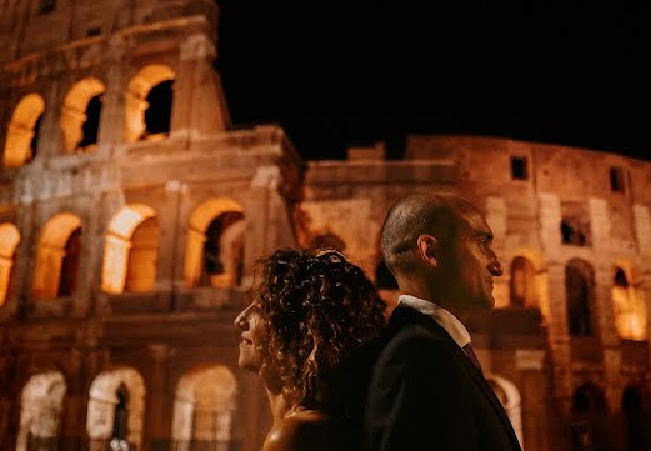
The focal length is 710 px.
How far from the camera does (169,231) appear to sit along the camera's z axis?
19478 mm

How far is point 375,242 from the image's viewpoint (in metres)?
21.3

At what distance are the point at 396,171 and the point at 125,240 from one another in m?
8.31

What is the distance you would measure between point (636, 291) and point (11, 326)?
20768 millimetres

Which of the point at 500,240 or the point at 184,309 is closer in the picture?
the point at 184,309

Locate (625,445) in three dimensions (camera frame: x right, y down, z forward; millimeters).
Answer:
(9895, 7229, 23384)

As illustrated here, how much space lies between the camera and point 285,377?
2.06 meters

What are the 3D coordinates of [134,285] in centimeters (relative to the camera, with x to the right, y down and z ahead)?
(-585, 182, 2207)

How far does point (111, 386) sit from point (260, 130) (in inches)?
323

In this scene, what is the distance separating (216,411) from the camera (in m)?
20.6

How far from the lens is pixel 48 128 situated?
22164mm

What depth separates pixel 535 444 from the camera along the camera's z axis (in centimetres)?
1891

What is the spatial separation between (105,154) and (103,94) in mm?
2750

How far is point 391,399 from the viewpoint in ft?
5.38

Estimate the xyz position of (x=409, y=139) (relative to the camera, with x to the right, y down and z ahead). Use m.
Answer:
(2.84, -2.92, 23.65)

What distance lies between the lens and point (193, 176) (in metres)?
19.6

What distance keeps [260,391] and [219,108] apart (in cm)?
824

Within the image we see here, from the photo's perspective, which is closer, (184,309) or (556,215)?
(184,309)

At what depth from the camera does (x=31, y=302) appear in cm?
2047

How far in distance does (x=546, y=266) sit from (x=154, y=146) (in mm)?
13578

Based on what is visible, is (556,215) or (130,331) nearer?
(130,331)
